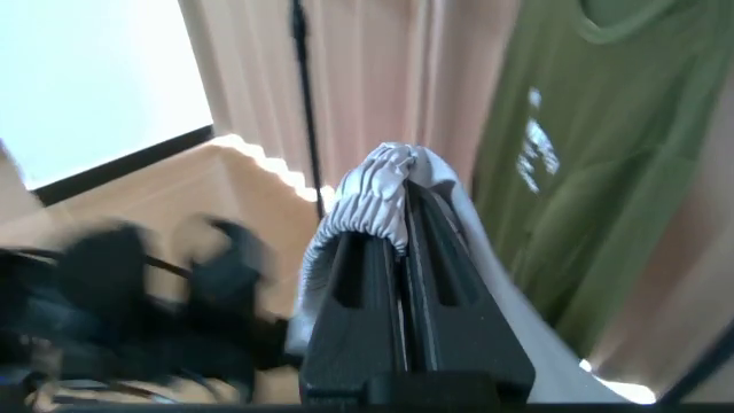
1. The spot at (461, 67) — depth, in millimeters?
It's 706 millimeters away.
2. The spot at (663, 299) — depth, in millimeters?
It's 699 millimeters away.
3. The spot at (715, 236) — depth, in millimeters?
It's 589 millimeters away.
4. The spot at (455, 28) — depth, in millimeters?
It's 666 millimeters away.
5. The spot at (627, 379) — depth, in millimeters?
It's 831 millimeters away.
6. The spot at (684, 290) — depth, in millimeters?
It's 664 millimeters away.
